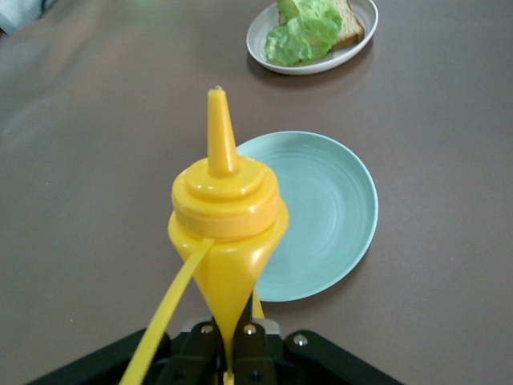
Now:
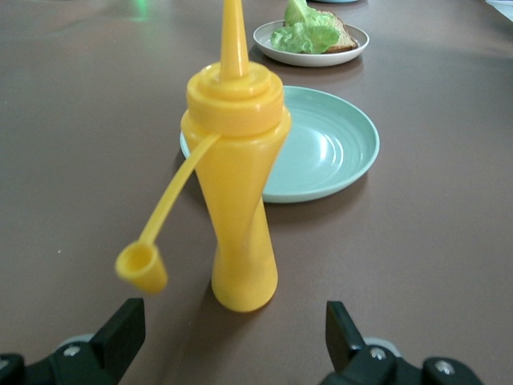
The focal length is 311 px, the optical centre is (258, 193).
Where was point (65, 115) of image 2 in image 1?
[95, 192]
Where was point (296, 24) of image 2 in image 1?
[290, 22]
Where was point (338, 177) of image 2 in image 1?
[339, 252]
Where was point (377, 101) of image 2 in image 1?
[386, 116]
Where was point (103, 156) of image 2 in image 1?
[133, 243]
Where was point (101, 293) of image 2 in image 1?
out of view
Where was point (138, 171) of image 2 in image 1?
[164, 257]
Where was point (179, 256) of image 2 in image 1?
hidden
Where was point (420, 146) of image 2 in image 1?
[431, 184]
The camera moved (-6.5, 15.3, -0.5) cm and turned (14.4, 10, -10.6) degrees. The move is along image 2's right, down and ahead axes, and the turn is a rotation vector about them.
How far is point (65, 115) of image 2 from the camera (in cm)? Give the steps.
Match in image 1: (95, 192)
Lens distortion: small
With the camera's turn undone = (95, 192) rotated by (-14.4, -10, 10.6) degrees = (10, 236)
Shift in y = 236 − 115 = 121 px
Pixels from centre = 236 − 193 = 43 px
Depth = (focal length × move down − pixels from centre × move ahead) ÷ shift = (311 × 15.3 − 43 × (-0.5)) ÷ 121 = (4758.3 − (-21.5)) ÷ 121 = 4779.8 ÷ 121 = 39.5 cm
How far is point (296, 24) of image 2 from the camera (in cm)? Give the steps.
Match in image 1: (290, 22)
Lens distortion: small
With the camera's turn undone = (290, 22) rotated by (-14.4, -10, 10.6) degrees = (256, 117)
Shift in y = 117 − 24 = 93 px
Pixels from centre = 117 − 193 = -76 px
Depth = (focal length × move down − pixels from centre × move ahead) ÷ shift = (311 × 15.3 − (-76) × (-0.5)) ÷ 93 = (4758.3 − 38) ÷ 93 = 4720.3 ÷ 93 = 50.8 cm
